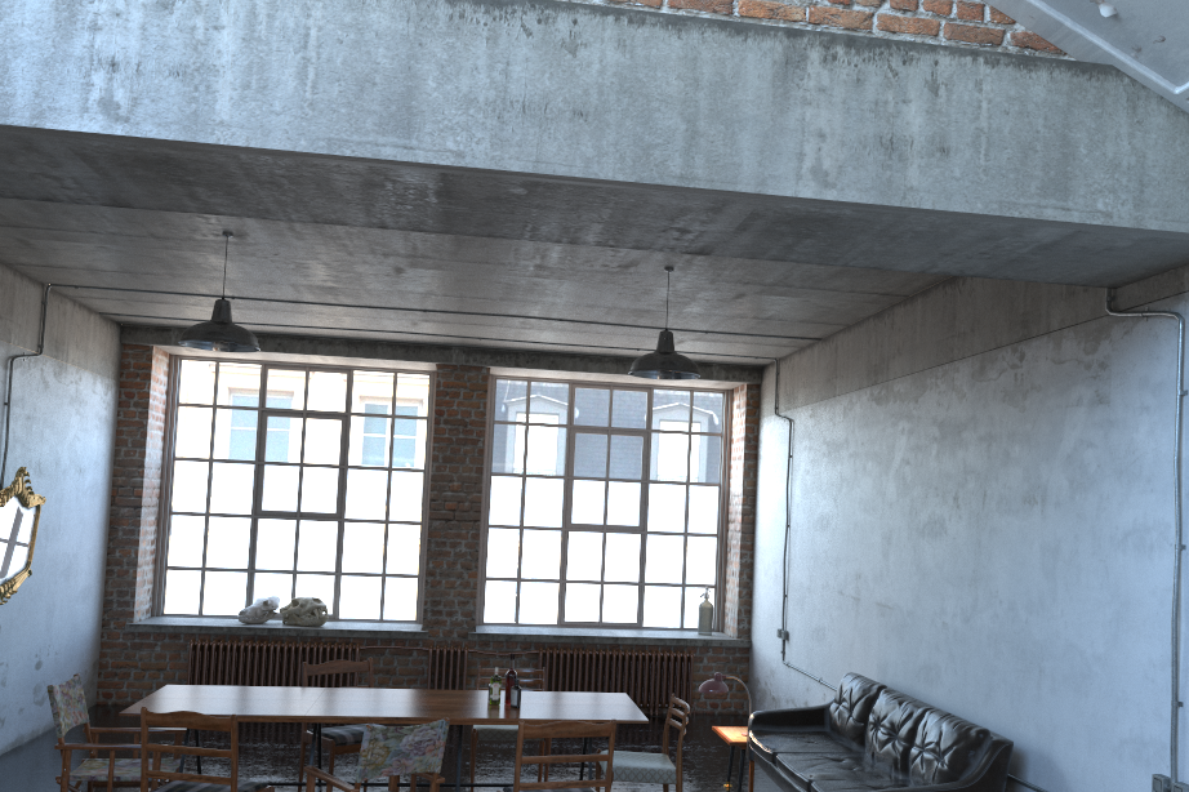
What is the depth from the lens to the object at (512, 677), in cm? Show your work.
Edge pixels: (511, 653), (513, 707)
Real size across the view ≈ 35.8 cm
Size in pixels = √((513 − 511)² + (707 − 653)²) = 54 px
Focal length ≈ 1140 px
Depth = focal length × real size ÷ size in pixels = 1140 × 35.8 ÷ 54 = 755.8 cm
